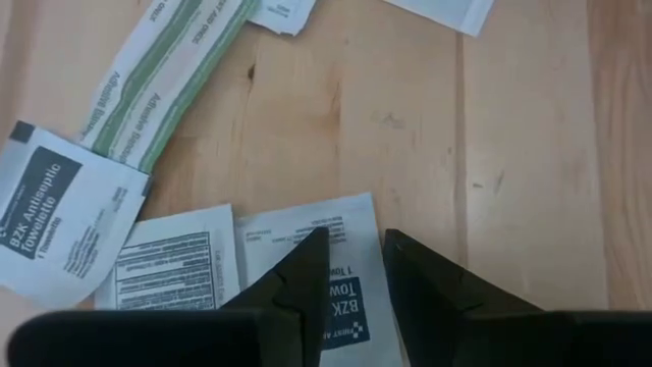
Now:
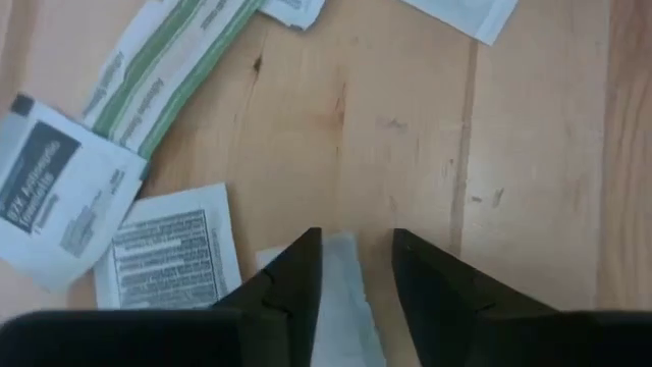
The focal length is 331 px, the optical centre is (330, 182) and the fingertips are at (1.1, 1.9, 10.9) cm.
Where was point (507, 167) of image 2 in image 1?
[506, 149]
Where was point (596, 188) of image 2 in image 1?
[594, 163]
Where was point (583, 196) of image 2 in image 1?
[582, 173]
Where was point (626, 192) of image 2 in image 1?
[624, 165]
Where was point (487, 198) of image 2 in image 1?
[488, 184]
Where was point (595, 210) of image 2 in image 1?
[595, 188]
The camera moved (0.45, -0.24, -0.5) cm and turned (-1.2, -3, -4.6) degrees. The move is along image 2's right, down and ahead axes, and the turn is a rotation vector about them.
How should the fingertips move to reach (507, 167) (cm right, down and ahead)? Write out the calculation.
Match in image 1: (506, 149)
Lens distortion: small
Corrected for the turn = (506, 149) rotated by (1.2, 3, 4.6) degrees = (532, 156)
Parallax in x = 532 − 507 = 25 px
Pixels from centre = 532 − 330 = 202 px
Depth = (focal length × move right − pixels from centre × move ahead) ÷ parallax = (331 × 0.45 − 202 × (-0.5)) ÷ 25 = (148.95 − (-101)) ÷ 25 = 249.95 ÷ 25 = 10.0 cm
Right of the camera = (x − centre x) × depth ÷ focal length = (507 − 330) × 10.0 ÷ 331 = 5.3 cm
Down from the camera = (y − centre y) × depth ÷ focal length = (167 − 182) × 10.0 ÷ 331 = -0.5 cm
From the fingertips = (right, down, depth) − fingertips = (5.3, -0.5, 10.0) − (1.1, 1.9, 10.9) = (4.2, -2.4, -0.9) cm
Between the fingers? no
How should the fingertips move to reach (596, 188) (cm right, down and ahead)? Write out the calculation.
Match in image 1: (594, 163)
Lens distortion: small
Corrected for the turn = (594, 163) rotated by (1.2, 3, 4.6) degrees = (625, 178)
Parallax in x = 625 − 596 = 29 px
Pixels from centre = 625 − 330 = 295 px
Depth = (focal length × move right − pixels from centre × move ahead) ÷ parallax = (331 × 0.45 − 295 × (-0.5)) ÷ 29 = (148.95 − (-147.5)) ÷ 29 = 296.45 ÷ 29 = 10.2 cm
Right of the camera = (x − centre x) × depth ÷ focal length = (596 − 330) × 10.2 ÷ 331 = 8.2 cm
Down from the camera = (y − centre y) × depth ÷ focal length = (188 − 182) × 10.2 ÷ 331 = 0.2 cm
From the fingertips = (right, down, depth) − fingertips = (8.2, 0.2, 10.2) − (1.1, 1.9, 10.9) = (7.1, -1.7, -0.7) cm
Between the fingers? no
